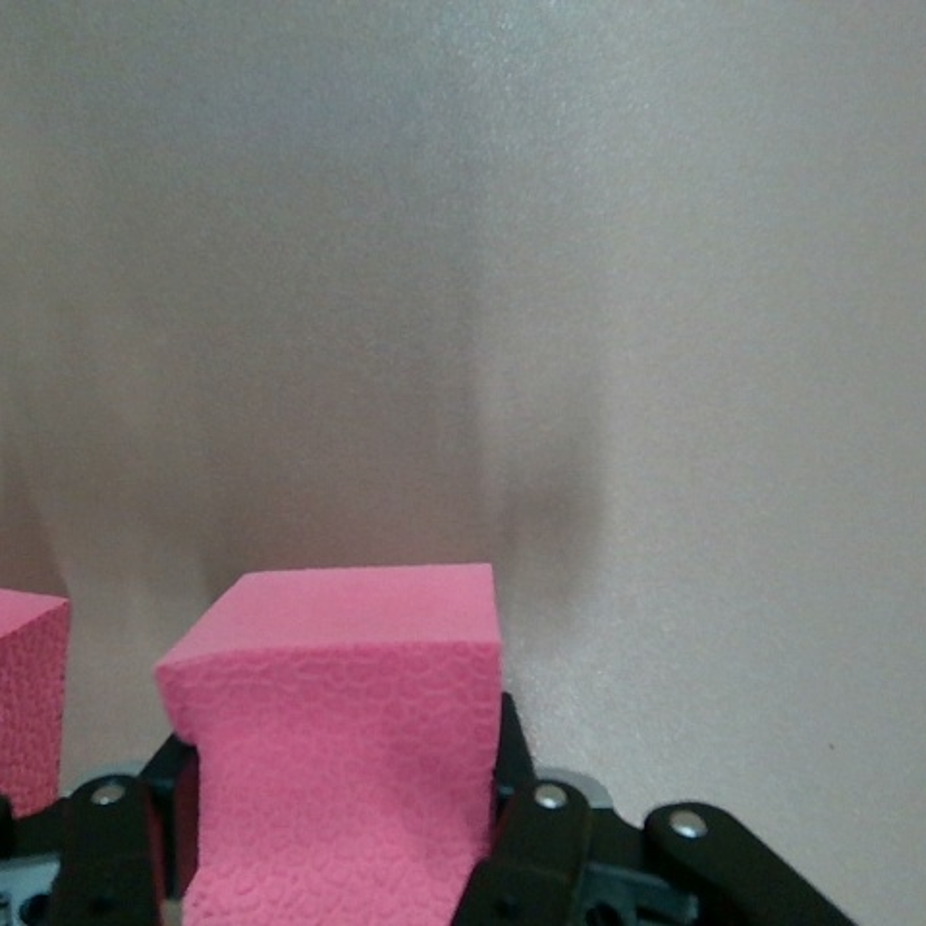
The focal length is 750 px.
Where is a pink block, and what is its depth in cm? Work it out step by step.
Pixel: (334, 693)
Edges: (197, 745), (494, 745)
Size in the image = 494 - 197 = 297 px
True size: about 4.9 cm
Depth = focal length * true size / size in the image = 750 * 4.9 / 297 = 12.4 cm
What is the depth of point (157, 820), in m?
0.12
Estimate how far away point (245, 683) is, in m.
0.12
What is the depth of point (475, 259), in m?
0.17
